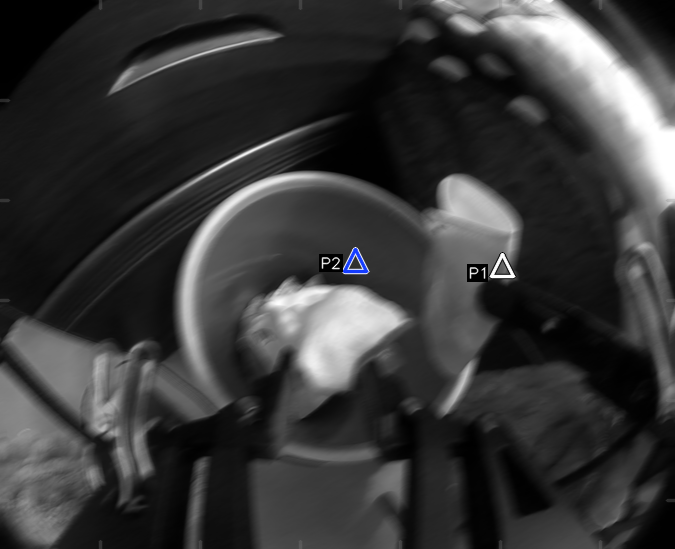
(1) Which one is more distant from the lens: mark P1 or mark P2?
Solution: Mark P2
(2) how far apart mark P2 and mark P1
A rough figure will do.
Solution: 23 cm
